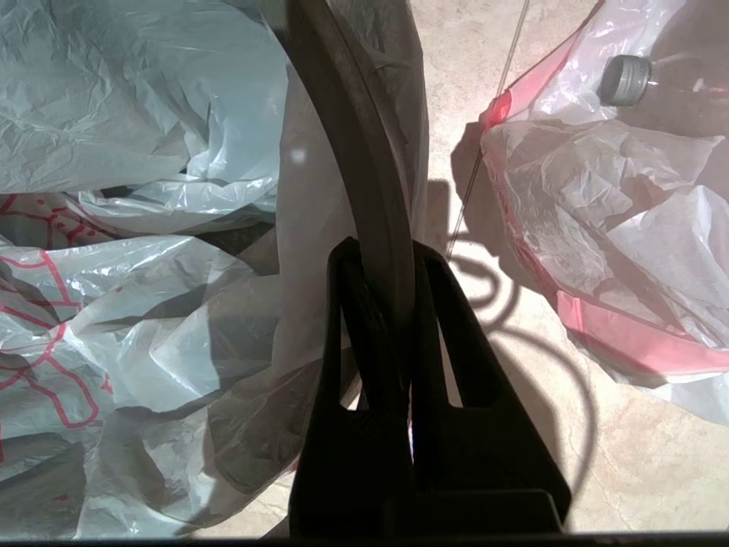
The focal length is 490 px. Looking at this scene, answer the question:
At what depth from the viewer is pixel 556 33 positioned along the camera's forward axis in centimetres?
31.8

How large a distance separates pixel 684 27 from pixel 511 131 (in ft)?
0.42

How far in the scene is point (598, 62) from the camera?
299mm

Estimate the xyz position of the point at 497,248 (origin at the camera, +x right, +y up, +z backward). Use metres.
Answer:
(0.101, 0.020, -0.377)

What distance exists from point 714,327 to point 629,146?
2.91 inches

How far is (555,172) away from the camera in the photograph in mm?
183

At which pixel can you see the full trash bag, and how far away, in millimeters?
(664, 228), 141 millimeters

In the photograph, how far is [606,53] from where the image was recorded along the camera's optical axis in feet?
0.97

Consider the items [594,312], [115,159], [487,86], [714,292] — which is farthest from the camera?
[487,86]

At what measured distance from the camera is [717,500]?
414mm

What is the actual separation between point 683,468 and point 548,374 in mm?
143

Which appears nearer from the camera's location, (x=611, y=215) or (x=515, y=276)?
(x=611, y=215)

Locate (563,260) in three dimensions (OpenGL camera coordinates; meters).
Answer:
(0.075, 0.005, -0.184)

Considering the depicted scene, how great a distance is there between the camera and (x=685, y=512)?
0.42 meters

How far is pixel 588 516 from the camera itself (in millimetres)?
425

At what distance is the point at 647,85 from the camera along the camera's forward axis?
0.29 meters

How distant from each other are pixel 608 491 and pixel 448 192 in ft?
0.96

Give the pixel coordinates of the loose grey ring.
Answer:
(353, 137)

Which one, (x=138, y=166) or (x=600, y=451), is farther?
(x=600, y=451)

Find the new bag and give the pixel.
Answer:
(57, 251)
